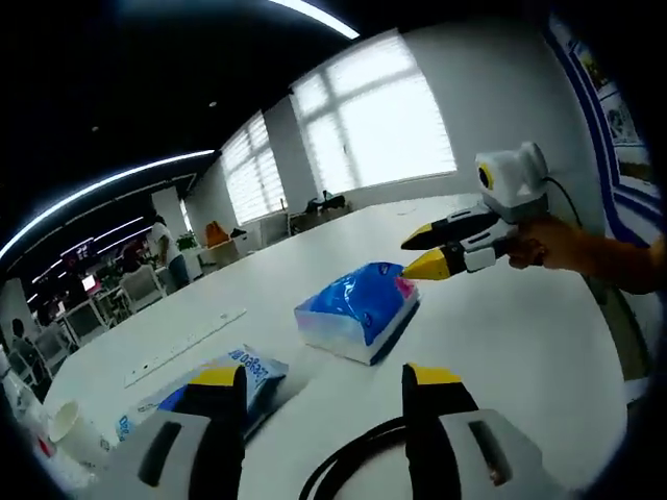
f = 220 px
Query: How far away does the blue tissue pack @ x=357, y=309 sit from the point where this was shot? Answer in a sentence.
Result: The blue tissue pack @ x=357, y=309 lies at roughly 0.21 m from the camera.
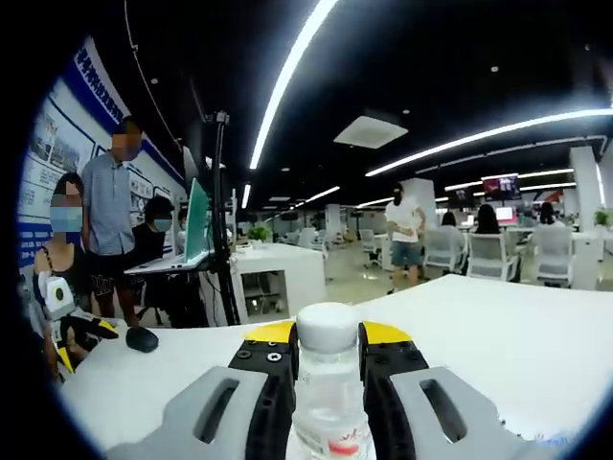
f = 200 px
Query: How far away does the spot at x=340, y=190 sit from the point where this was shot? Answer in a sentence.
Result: The spot at x=340, y=190 lies at roughly 5.43 m from the camera.
